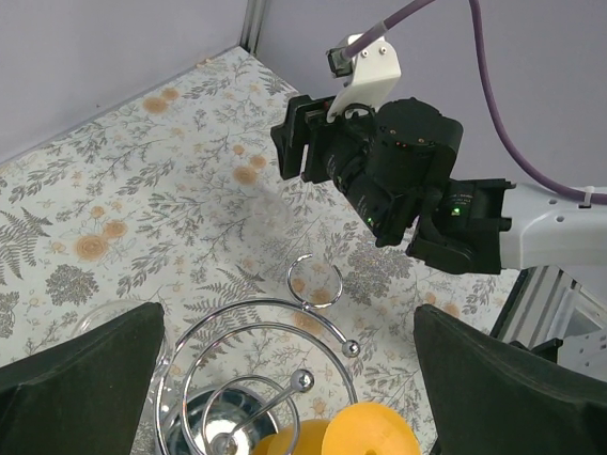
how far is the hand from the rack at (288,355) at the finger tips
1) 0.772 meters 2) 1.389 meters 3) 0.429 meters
3) 0.429 meters
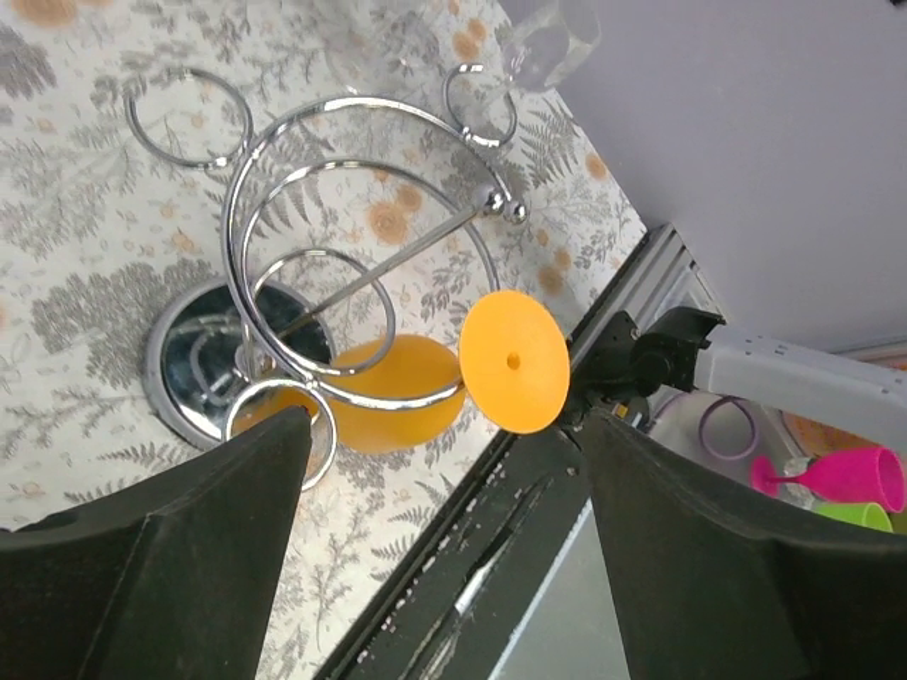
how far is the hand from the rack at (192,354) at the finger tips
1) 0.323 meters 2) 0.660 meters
1) 0.323 meters
